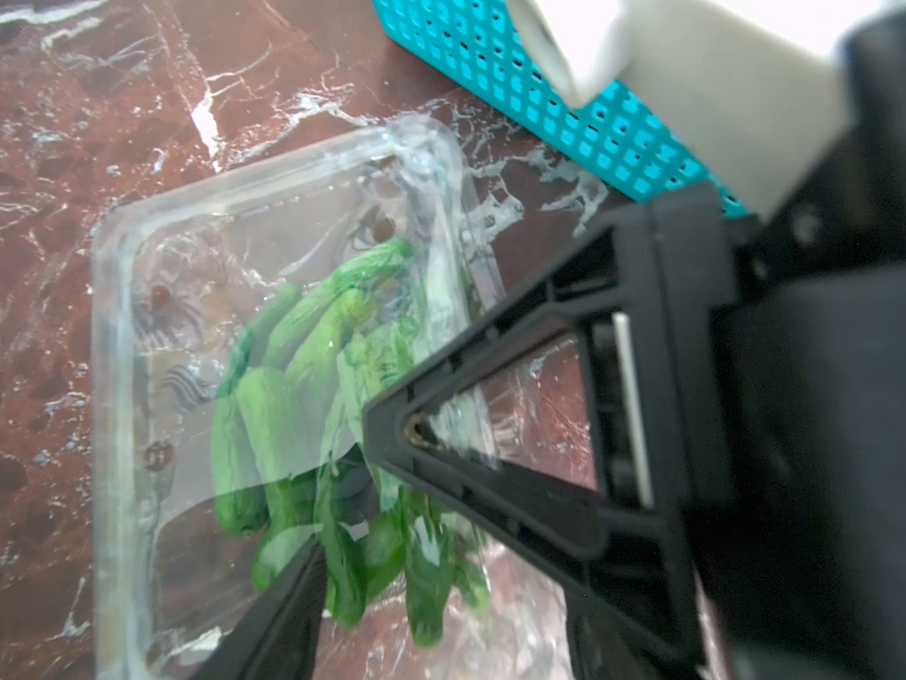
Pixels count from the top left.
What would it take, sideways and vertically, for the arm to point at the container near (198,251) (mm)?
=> 128 mm to the left and 34 mm up
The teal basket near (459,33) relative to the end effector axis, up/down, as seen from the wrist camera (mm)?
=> 127 mm up
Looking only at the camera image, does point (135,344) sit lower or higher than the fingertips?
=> higher
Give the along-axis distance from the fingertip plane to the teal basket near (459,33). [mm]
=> about 164 mm
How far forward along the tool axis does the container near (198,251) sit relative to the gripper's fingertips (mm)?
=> about 137 mm
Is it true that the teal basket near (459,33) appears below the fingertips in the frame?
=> no
